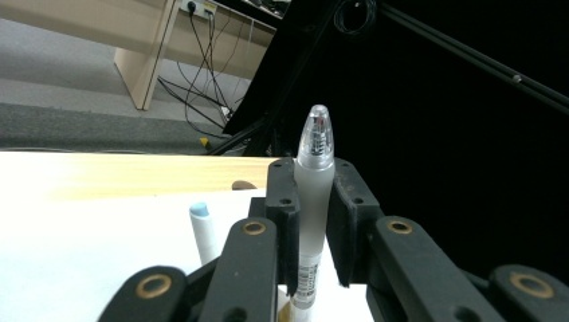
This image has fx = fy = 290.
Subtracting the depth of the frosted pen seen at x=316, y=195 from that of the spot at x=529, y=262 gives 856 millimeters.
The camera's distance to the spot at x=85, y=30 comes out to 1298 millimeters.
The range from the camera to the spot at x=318, y=144 is 86 millimeters.
Of the spot at x=507, y=79 and the spot at x=361, y=16, the shallower in depth is the spot at x=507, y=79.
The spot at x=309, y=77 lies at a distance from the spot at x=529, y=262 of about 1119 millimeters.
Weighing the spot at x=316, y=230 against the spot at x=309, y=77 for camera distance, the nearer is the spot at x=316, y=230.
The distance of the spot at x=316, y=230 from the frosted pen seen at x=316, y=195 is about 16 millimeters.
